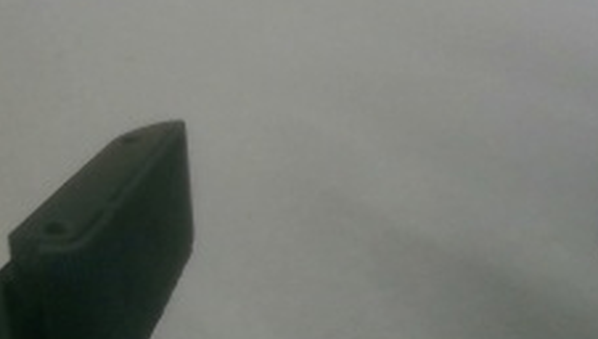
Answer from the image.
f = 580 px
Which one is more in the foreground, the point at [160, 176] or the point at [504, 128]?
the point at [160, 176]
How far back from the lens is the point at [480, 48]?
164 millimetres
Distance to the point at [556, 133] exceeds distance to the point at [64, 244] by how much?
80 millimetres
